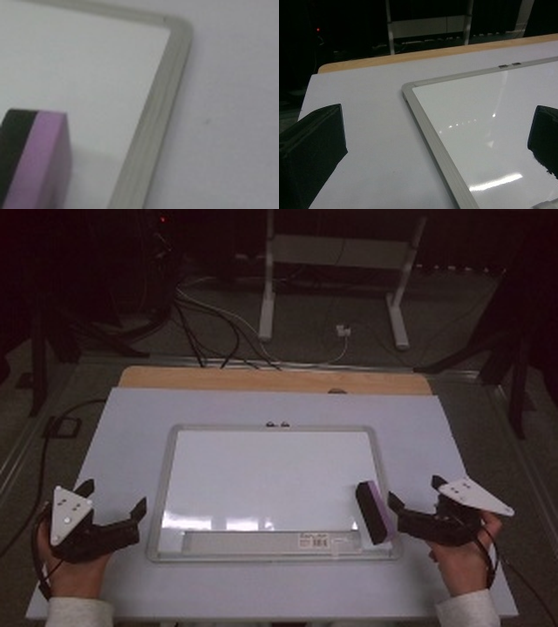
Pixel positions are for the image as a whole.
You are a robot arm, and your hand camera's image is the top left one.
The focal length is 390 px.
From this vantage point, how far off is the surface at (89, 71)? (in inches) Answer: 10.8
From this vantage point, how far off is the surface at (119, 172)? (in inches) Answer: 8.6
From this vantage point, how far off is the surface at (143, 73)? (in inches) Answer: 10.9
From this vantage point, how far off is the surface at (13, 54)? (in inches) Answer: 11.1
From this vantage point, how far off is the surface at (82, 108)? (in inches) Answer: 9.9
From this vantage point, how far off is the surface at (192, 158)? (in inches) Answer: 9.5
